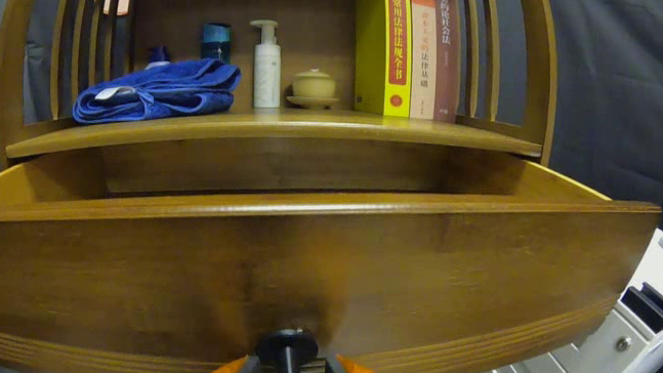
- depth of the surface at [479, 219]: 13.3 centimetres
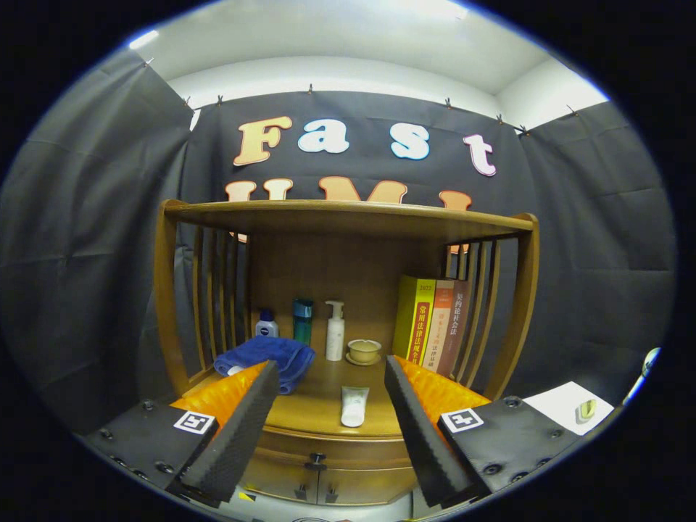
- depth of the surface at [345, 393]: 38.7 centimetres
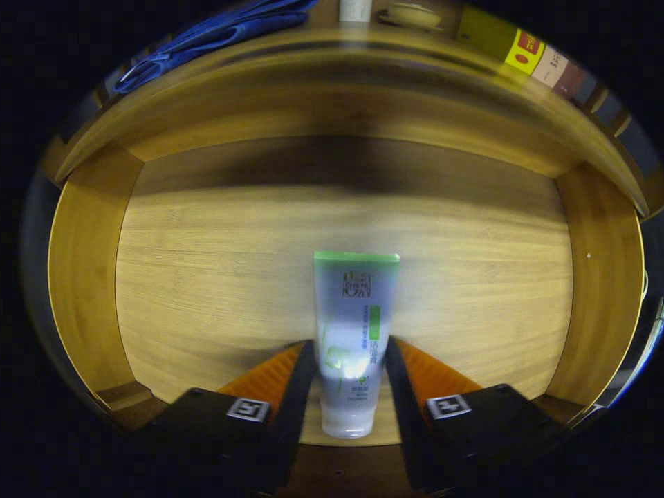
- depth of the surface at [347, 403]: 11.7 centimetres
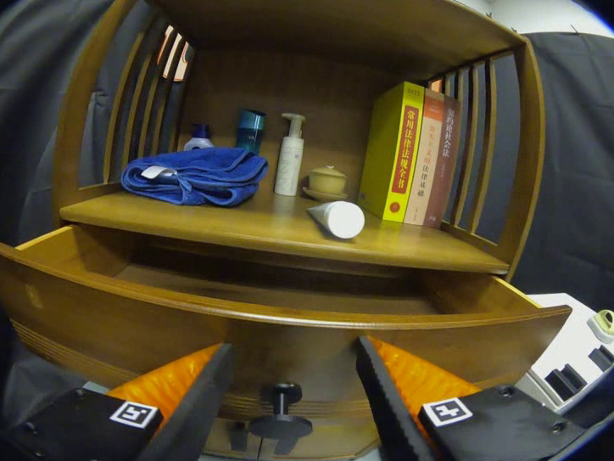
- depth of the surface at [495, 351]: 16.8 centimetres
